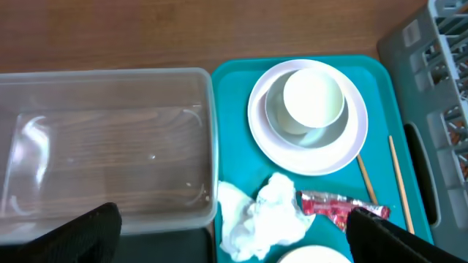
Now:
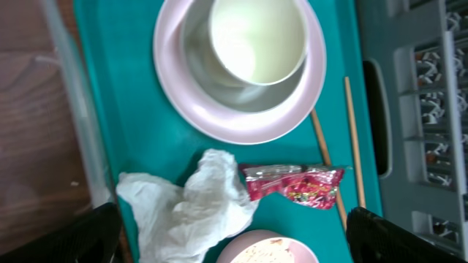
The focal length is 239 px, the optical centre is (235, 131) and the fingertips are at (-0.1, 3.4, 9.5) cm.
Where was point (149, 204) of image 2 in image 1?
[232, 206]
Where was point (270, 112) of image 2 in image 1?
[322, 150]
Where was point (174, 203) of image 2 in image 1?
[248, 206]
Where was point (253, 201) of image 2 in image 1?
[306, 216]
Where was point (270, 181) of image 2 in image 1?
[321, 204]
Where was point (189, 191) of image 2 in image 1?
[260, 198]
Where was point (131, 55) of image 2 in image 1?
[234, 111]
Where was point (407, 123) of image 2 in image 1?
[447, 173]
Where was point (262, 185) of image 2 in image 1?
[314, 206]
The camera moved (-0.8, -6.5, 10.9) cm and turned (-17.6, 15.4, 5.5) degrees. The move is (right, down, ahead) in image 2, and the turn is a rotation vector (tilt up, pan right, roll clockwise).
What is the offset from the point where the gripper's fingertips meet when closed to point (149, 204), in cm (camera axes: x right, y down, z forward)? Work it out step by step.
Same point in image 1: (232, 206)
Lens distortion: small
Corrected for the turn = (232, 206) rotated by (17.6, -15.4, -5.5) degrees = (171, 134)
Disparity in y = 134 - 204 = -70 px
Pixels from centre = 134 - 131 = 3 px
Depth = (focal length * move down - pixels from centre * move ahead) / disparity = (239 * (-6.5) - 3 * 10.9) / (-70) = (-1553.5 - 32.7) / (-70) = -1586.2 / (-70) = 22.7 cm
Right of the camera = (x - centre x) * depth / focal length = (149 - 235) * 22.7 / 239 = -8.2 cm
Down from the camera = (y - centre y) * depth / focal length = (204 - 131) * 22.7 / 239 = 6.9 cm
From the fingertips = (right, down, depth) - fingertips = (-8.2, 6.9, 22.7) - (-0.1, 3.4, 9.5) = (-8.1, 3.5, 13.2) cm
Between the fingers? no
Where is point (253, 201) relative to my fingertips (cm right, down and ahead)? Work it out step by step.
Same point in image 1: (306, 216)
Lens distortion: small
Corrected for the turn = (306, 216) rotated by (17.6, -15.4, -5.5) degrees = (241, 134)
Disparity in y = 134 - 201 = -67 px
Pixels from centre = 134 - 131 = 3 px
Depth = (focal length * move down - pixels from centre * move ahead) / disparity = (239 * (-6.5) - 3 * 10.9) / (-67) = (-1553.5 - 32.7) / (-67) = -1586.2 / (-67) = 23.7 cm
Right of the camera = (x - centre x) * depth / focal length = (253 - 235) * 23.7 / 239 = 1.8 cm
Down from the camera = (y - centre y) * depth / focal length = (201 - 131) * 23.7 / 239 = 6.9 cm
From the fingertips = (right, down, depth) - fingertips = (1.8, 6.9, 23.7) - (-0.1, 3.4, 9.5) = (1.9, 3.5, 14.2) cm
Between the fingers? no
